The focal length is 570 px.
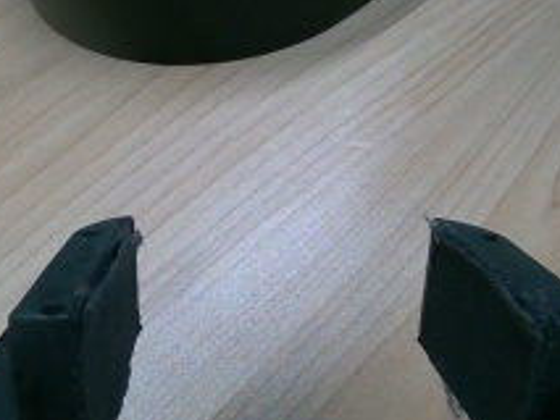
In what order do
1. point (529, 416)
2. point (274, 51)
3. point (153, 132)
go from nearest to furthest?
point (529, 416)
point (153, 132)
point (274, 51)

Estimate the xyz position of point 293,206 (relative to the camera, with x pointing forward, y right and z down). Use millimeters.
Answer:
(160, 3, -1)

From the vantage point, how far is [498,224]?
0.514ft

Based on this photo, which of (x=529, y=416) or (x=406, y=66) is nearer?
(x=529, y=416)

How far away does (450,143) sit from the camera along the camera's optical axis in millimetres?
174

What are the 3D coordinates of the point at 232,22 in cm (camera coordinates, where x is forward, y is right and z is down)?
(18.5, -1.6, -6.1)

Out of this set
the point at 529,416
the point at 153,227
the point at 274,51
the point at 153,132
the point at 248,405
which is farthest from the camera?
the point at 274,51

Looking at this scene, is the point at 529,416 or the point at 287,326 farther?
the point at 287,326

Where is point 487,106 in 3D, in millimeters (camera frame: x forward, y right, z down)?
(182, 63, -32)

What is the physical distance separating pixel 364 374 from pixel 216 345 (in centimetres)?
3.5

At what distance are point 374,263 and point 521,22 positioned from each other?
0.113 meters

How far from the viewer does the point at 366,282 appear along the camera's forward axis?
5.76 inches

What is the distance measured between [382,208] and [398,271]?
0.020 metres

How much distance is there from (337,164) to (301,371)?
0.064 meters

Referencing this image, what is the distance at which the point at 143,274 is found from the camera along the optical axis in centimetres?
14.7

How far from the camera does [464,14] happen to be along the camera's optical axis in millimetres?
209

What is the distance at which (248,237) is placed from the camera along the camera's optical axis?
0.506ft

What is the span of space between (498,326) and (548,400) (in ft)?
0.036

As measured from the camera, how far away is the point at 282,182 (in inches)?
6.51

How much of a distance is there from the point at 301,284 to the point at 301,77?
7.7 cm

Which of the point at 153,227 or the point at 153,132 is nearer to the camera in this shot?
the point at 153,227

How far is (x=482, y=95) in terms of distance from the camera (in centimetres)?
18.5

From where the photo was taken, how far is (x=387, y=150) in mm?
172
